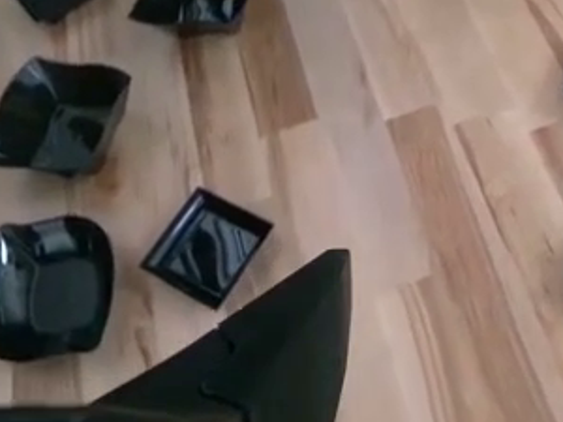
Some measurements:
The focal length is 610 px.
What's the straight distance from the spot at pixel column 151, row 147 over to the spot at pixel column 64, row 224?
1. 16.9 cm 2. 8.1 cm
2. 8.1 cm
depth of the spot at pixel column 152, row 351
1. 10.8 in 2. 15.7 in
2. 15.7 in
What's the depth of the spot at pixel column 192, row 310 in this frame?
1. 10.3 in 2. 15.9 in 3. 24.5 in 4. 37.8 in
2. 15.9 in
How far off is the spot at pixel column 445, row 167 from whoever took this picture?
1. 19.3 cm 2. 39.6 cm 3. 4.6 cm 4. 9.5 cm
2. 39.6 cm
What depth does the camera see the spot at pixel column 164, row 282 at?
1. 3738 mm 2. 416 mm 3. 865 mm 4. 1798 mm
2. 416 mm
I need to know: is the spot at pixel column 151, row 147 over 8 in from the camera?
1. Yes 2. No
1. Yes
